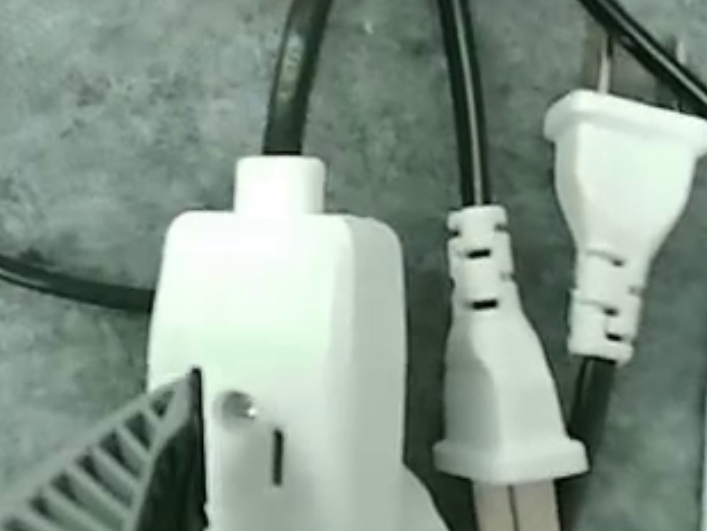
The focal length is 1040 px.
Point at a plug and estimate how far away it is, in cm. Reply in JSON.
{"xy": [509, 445], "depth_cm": 13.4}
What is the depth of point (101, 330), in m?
0.142
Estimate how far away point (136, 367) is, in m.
0.143
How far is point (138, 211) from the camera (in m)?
0.144
